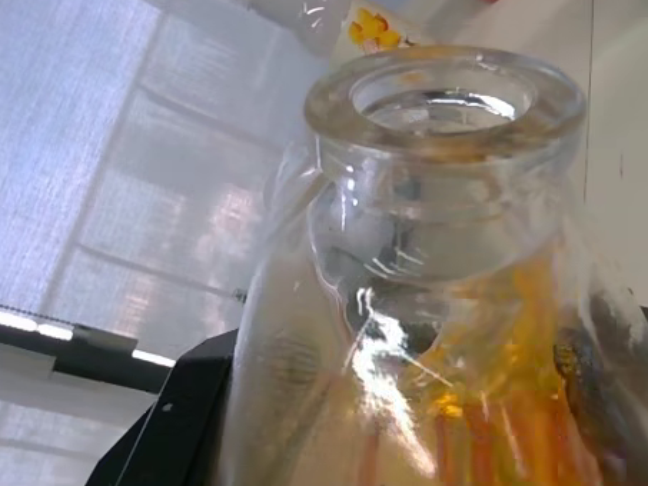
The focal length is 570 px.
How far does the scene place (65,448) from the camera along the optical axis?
623 millimetres

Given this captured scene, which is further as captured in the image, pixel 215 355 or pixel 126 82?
pixel 126 82

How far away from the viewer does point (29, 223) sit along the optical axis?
703mm

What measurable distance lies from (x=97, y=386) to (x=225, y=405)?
64.5 centimetres

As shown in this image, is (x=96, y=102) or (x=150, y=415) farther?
(x=96, y=102)

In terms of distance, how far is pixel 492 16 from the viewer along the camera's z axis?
0.46 m

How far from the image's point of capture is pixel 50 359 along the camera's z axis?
0.62 m

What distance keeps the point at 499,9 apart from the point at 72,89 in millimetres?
567

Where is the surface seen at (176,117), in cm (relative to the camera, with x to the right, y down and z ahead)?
(-20.0, -17.0, 80.3)

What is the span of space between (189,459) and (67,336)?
64.8 cm

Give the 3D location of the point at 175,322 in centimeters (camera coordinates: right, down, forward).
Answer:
(-18.4, 9.9, 71.5)

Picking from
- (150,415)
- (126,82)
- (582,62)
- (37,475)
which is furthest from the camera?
(126,82)

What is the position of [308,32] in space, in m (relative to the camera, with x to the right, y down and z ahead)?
(-0.012, -0.172, 0.475)

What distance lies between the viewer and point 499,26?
17.20 inches

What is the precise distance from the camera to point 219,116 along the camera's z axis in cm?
82.4

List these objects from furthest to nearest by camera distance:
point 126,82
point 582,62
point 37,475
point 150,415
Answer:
point 126,82
point 37,475
point 582,62
point 150,415

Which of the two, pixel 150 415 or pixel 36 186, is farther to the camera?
pixel 36 186

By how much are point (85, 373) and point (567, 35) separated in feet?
1.86

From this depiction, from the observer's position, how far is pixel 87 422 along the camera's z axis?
2.096ft

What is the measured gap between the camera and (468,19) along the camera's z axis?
19.73 inches

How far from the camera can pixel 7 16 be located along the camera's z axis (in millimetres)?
773

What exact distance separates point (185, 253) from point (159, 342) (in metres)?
0.12
